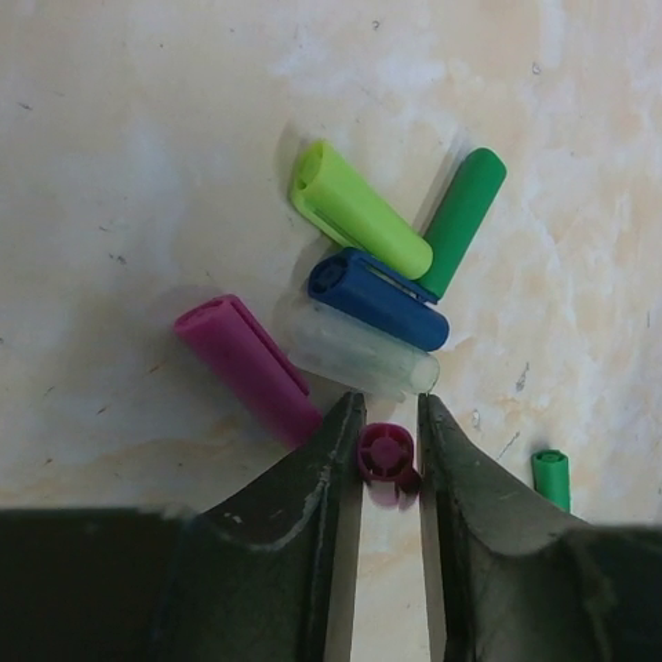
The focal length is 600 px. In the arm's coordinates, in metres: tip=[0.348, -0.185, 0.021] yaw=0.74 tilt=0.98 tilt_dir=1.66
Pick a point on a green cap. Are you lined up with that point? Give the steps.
Green cap: pixel (335, 199)
Where the gripper would land if lowered vertically: (364, 401)
Error right in the picture ≈ -0.019 m
Error up in the picture ≈ 0.049 m
Picture right, in the arm's axes = (cos(yaw), sin(yaw)) = (cos(0.74), sin(0.74)) = (0.738, 0.674)
Picture up, in the arm's axes = (-sin(yaw), cos(yaw)) = (-0.674, 0.738)
Move = error right · picture right + error up · picture up = -0.019 · (0.738, 0.674) + 0.049 · (-0.674, 0.738) = (-0.047, 0.023) m
New position = tip + move = (0.348, -0.185) + (-0.047, 0.023) = (0.301, -0.162) m
Distance to move = √((-0.047)² + 0.023²) = 0.052 m
Lined up (within 0.02 m)? 0.052 ≥ 0.02, so no
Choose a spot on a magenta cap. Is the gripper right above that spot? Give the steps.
Magenta cap: pixel (217, 327)
Where the gripper would land if lowered vertically: (364, 401)
Error right in the picture ≈ -0.046 m
Error up in the picture ≈ 0.024 m
Picture right, in the arm's axes = (cos(yaw), sin(yaw)) = (cos(0.74), sin(0.74)) = (0.738, 0.674)
Picture up, in the arm's axes = (-sin(yaw), cos(yaw)) = (-0.674, 0.738)
Move = error right · picture right + error up · picture up = -0.046 · (0.738, 0.674) + 0.024 · (-0.674, 0.738) = (-0.050, -0.013) m
New position = tip + move = (0.348, -0.185) + (-0.050, -0.013) = (0.298, -0.198) m
Distance to move = √((-0.050)² + (-0.013)²) = 0.052 m
Lined up (within 0.02 m)? 0.052 ≥ 0.02, so no
